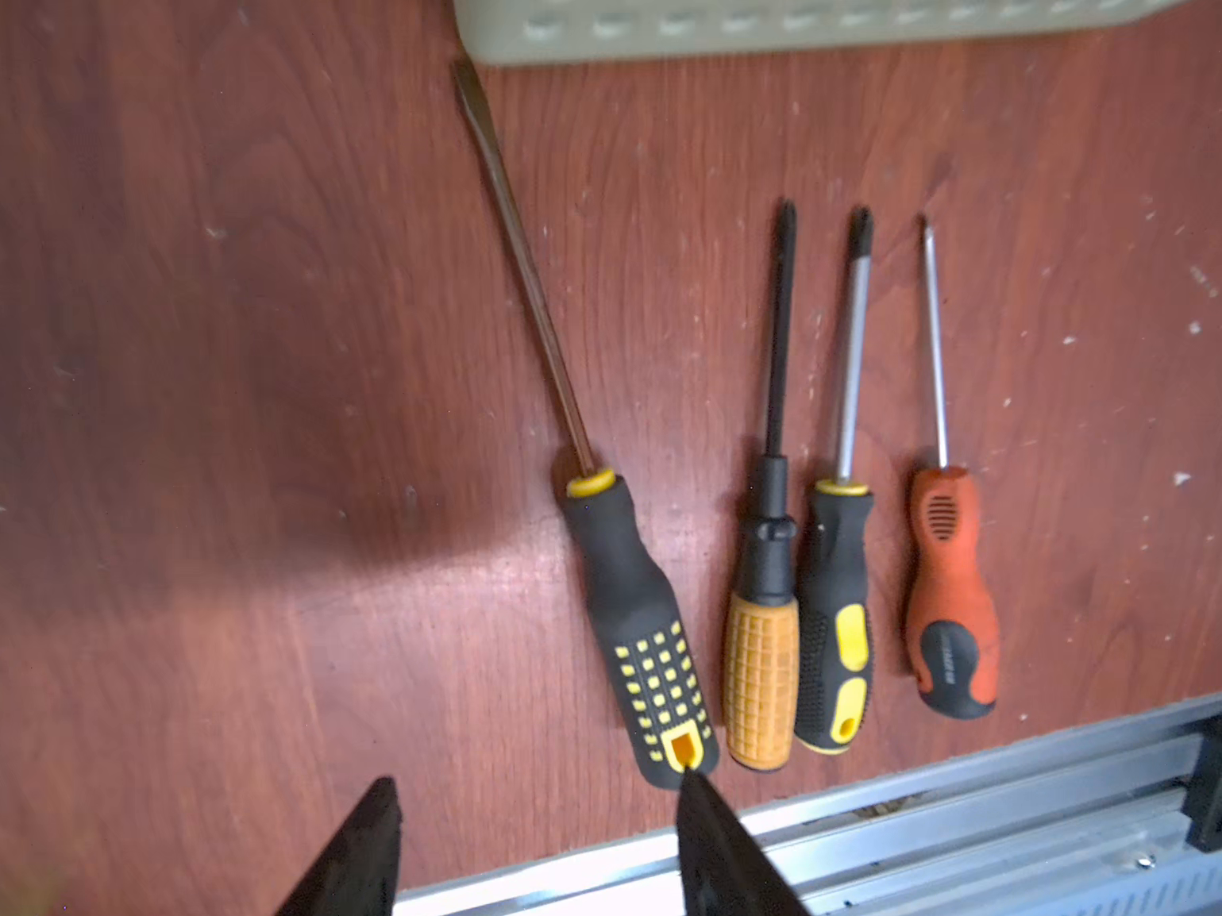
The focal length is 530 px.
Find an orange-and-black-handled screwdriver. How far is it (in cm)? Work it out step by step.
Pixel: (764, 606)
Edge pixels: (757, 769), (781, 205)
Size in pixels = sqrt((781 - 757)**2 + (769 - 205)**2) = 565 px
True size ~ 16.4 cm
Distance from the camera = focal length * true size / size in pixels = 530 * 16.4 / 565 = 15.4 cm
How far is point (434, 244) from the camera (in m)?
0.137
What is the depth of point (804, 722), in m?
0.180
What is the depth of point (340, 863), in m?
0.071
